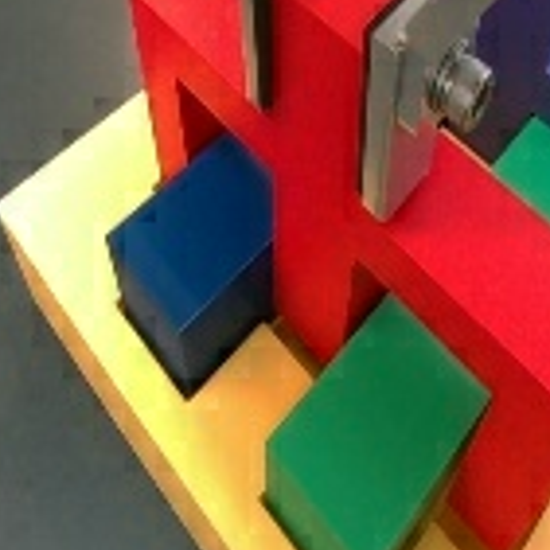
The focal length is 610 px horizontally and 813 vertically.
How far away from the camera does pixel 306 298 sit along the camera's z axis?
19.2cm

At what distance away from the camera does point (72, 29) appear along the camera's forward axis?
1.170 feet

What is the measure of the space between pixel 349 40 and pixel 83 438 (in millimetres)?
177

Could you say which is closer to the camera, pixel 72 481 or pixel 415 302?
pixel 415 302

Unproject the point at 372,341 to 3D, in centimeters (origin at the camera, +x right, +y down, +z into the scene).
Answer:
(2.8, 1.4, 17.4)

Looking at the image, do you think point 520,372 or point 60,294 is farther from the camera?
point 60,294

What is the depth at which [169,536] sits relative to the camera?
0.758 ft

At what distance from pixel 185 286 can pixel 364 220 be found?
0.202ft

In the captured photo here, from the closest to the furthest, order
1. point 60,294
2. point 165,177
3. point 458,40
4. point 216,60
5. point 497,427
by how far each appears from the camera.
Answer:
point 458,40, point 497,427, point 216,60, point 60,294, point 165,177

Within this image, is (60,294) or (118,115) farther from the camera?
(118,115)

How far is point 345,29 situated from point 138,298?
0.326ft

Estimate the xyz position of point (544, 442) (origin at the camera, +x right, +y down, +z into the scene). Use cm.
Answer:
(6.0, 2.8, 13.3)

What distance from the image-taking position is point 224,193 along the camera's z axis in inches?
7.80

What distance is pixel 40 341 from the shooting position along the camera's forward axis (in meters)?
0.27

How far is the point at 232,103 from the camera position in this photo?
0.553ft

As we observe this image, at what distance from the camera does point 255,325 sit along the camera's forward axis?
0.690 ft

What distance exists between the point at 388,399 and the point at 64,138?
22.2 cm

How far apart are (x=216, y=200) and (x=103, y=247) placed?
0.169ft

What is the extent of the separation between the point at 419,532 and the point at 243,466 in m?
0.05

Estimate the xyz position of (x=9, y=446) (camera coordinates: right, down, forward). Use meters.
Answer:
(-0.105, 0.051, 0.247)

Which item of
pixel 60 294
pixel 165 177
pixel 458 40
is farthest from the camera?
pixel 165 177

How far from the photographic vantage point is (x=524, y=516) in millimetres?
154

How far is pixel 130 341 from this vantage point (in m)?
0.21
